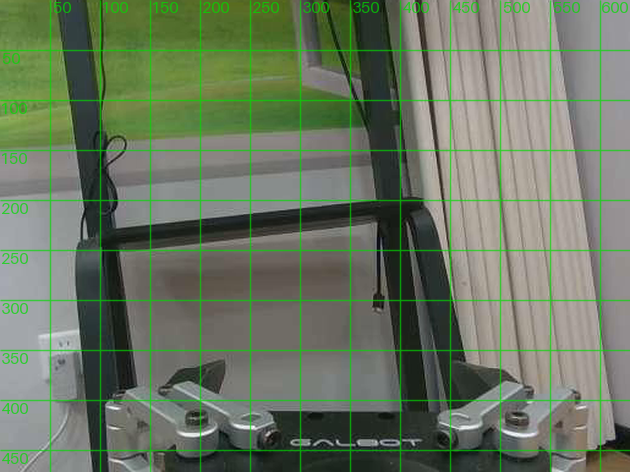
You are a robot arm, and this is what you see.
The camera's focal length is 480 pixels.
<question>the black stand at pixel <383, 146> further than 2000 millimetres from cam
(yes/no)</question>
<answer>no</answer>
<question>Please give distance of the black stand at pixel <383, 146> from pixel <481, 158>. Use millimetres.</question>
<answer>~210 millimetres</answer>
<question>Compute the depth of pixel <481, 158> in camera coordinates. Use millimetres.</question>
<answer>~965 millimetres</answer>
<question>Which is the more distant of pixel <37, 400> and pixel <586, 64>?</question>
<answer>pixel <586, 64></answer>
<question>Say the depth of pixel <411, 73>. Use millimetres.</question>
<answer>~964 millimetres</answer>
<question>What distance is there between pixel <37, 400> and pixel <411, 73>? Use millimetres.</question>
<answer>~942 millimetres</answer>
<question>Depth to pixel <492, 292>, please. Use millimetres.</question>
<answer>~946 millimetres</answer>
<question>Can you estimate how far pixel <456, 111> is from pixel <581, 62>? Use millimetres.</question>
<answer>~319 millimetres</answer>
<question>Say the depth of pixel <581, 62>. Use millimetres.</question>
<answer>~1028 millimetres</answer>
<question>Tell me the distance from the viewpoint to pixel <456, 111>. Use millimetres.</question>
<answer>~959 millimetres</answer>
